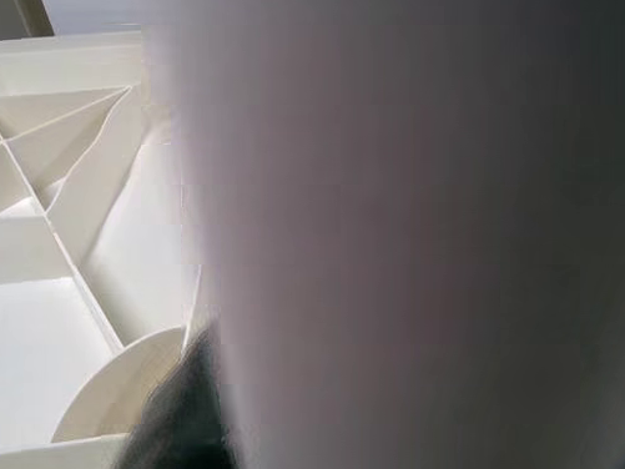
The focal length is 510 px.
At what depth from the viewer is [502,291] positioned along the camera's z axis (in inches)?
1.79

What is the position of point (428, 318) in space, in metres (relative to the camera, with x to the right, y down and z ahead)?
(0.011, 0.008, 0.048)

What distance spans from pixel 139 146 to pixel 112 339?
17.2 cm

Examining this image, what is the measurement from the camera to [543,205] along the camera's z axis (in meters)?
0.042

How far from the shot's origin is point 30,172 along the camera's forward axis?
278mm

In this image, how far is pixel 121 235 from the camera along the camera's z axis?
231 millimetres

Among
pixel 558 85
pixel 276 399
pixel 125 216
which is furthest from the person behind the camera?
pixel 125 216

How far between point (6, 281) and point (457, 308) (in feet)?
0.728

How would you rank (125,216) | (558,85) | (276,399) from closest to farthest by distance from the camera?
(558,85)
(276,399)
(125,216)

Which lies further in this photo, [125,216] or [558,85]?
[125,216]

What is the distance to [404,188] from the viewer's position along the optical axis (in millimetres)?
45

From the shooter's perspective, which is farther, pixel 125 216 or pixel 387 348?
pixel 125 216

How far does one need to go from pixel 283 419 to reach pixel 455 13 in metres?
0.046

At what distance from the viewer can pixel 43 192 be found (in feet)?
0.893

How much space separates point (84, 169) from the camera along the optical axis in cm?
26.2

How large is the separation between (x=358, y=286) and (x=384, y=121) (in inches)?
0.63

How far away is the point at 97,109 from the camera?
32.4 centimetres

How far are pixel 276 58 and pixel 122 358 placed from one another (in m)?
0.124

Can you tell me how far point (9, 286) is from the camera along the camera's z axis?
21.7 cm

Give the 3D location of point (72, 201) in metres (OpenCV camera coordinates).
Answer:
(-0.111, -0.015, 0.241)

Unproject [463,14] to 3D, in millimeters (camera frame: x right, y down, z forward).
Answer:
(12, -18, 40)

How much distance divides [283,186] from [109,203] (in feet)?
0.767

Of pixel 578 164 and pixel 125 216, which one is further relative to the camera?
pixel 125 216
